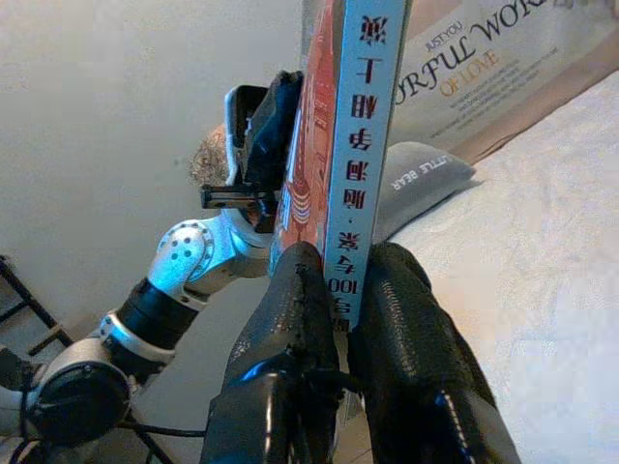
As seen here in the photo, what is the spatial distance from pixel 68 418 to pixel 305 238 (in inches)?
11.62

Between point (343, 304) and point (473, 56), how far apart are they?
1.190 m

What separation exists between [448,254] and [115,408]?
0.583 m

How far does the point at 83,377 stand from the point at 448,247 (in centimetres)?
62.1

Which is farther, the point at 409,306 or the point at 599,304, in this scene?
the point at 599,304

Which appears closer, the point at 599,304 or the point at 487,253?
the point at 599,304

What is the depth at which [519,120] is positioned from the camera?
3.432 feet

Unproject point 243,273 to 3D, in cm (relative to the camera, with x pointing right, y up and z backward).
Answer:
(-5.0, -3.5, -31.1)

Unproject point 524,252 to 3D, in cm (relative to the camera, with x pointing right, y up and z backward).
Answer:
(32.5, -3.6, -58.0)

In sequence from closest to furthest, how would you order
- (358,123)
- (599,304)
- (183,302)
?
(358,123), (183,302), (599,304)

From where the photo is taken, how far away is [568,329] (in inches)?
16.24

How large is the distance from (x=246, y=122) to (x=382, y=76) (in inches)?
8.91

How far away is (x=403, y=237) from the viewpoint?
0.896 m

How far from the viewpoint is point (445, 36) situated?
1.071 m

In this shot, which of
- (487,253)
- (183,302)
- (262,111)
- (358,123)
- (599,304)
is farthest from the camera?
(487,253)

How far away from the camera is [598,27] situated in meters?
1.039

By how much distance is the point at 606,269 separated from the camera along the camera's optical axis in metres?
0.453

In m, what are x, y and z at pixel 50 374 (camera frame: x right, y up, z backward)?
(-0.193, -0.111, -0.298)

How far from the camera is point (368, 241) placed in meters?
0.072

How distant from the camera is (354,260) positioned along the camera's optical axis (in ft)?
0.244

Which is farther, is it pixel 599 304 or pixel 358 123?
pixel 599 304

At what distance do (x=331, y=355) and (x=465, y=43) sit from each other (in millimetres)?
1213

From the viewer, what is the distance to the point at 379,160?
0.221 feet
